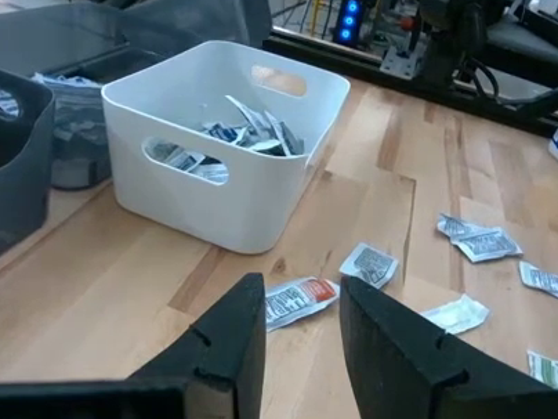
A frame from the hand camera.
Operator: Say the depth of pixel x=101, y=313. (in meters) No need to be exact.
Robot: Roughly 0.25 m.
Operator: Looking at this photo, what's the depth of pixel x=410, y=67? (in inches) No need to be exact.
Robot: 28 in, roughly.
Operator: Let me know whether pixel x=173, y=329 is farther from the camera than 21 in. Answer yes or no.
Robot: no
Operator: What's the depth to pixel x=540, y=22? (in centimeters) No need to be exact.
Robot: It's about 102 cm away.
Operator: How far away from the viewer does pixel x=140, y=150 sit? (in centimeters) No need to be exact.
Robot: 29 cm or so.
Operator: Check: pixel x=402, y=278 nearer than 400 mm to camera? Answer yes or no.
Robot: yes
